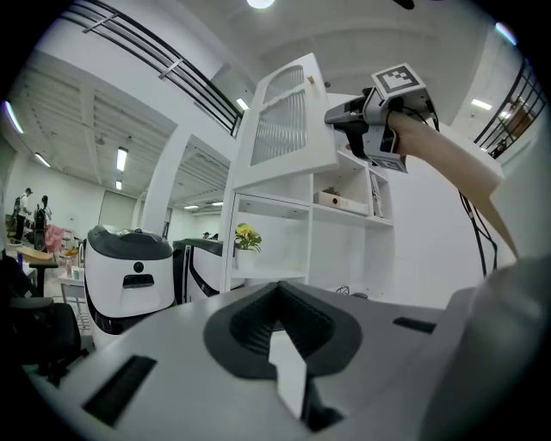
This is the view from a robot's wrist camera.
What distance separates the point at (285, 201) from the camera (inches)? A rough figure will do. 18 inches.
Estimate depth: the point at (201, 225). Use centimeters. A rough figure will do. 547 centimeters.
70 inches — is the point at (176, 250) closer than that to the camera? Yes.
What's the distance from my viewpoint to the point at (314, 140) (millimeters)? 226 millimeters.
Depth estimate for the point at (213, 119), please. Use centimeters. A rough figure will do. 183 centimeters.
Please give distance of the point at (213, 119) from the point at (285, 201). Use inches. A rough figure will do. 98 inches.
